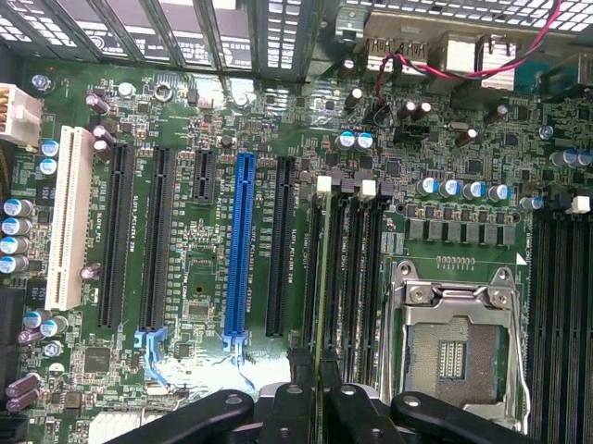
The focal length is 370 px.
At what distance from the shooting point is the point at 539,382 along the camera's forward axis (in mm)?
198

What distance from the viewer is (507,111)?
0.191 metres

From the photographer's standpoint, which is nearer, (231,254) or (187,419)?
(187,419)

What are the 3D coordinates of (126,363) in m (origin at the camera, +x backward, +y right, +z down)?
(-0.182, -0.085, 0.069)

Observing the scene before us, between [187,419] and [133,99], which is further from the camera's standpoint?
[133,99]

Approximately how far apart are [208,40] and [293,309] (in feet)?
0.440

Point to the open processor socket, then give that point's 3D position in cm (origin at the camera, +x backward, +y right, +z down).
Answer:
(455, 347), at (-19.4, 8.6, 6.5)

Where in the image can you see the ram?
(321, 278)

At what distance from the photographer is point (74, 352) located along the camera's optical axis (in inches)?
7.09

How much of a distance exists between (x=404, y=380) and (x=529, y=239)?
105 mm

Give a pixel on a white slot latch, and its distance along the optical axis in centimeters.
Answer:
[321, 184], 17.6 centimeters

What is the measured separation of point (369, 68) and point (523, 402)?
19.5cm

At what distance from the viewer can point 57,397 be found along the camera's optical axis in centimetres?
17.9

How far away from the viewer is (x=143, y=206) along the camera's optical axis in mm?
185

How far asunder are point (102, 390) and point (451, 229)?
19.8cm

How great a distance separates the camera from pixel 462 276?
0.650 feet

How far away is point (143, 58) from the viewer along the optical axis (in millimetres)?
182

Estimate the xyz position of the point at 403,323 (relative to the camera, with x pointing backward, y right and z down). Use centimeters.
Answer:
(-19.0, 5.6, 5.1)

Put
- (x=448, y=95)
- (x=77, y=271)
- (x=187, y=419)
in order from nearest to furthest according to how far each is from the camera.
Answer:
(x=187, y=419) → (x=77, y=271) → (x=448, y=95)

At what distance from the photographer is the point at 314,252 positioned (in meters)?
0.191
